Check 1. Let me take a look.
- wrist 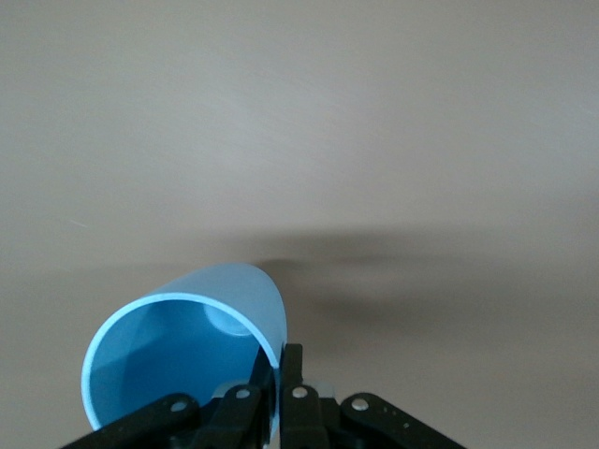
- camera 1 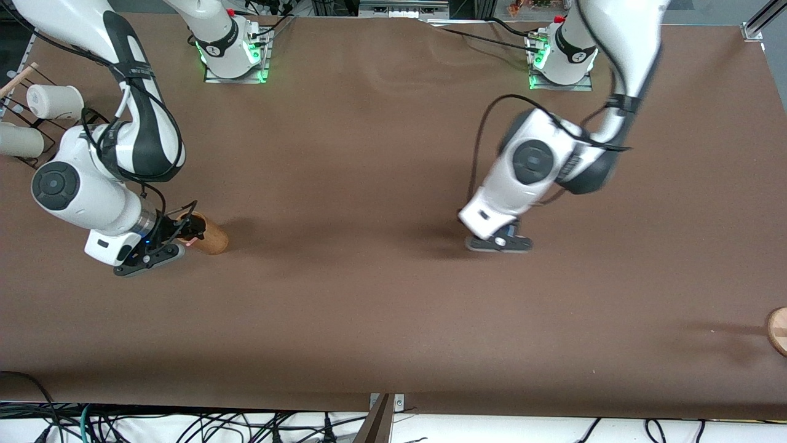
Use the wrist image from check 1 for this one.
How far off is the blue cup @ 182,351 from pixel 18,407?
roughly 8.7 inches
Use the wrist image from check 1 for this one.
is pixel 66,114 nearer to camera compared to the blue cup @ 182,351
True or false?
false
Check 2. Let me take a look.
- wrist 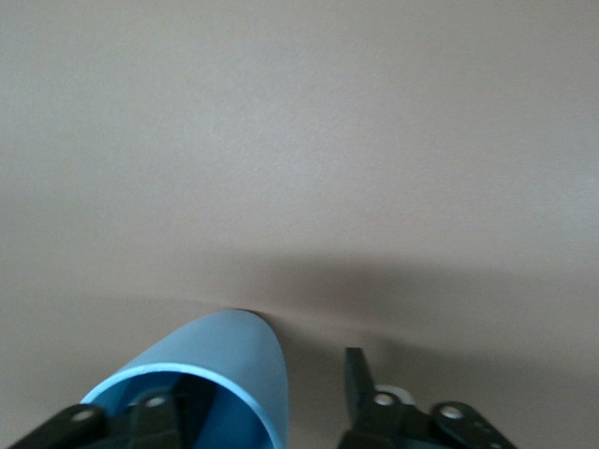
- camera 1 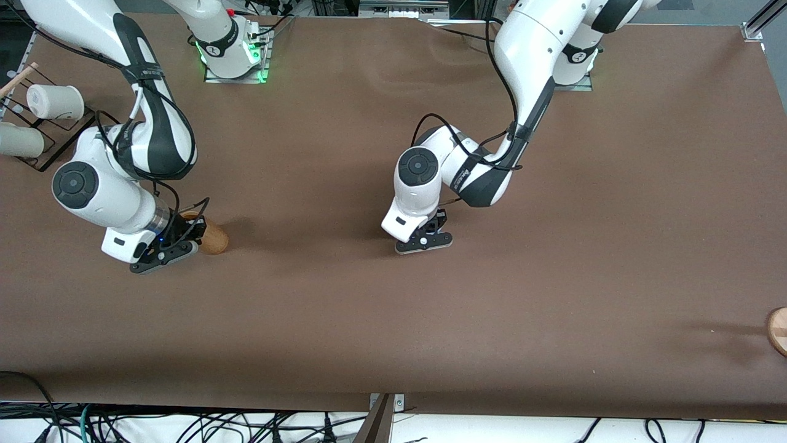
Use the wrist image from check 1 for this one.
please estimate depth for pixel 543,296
roughly 12.4 inches
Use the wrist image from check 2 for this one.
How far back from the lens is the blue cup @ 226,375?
roughly 5.1 inches
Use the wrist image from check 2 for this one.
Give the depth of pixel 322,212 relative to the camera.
roughly 8.8 inches
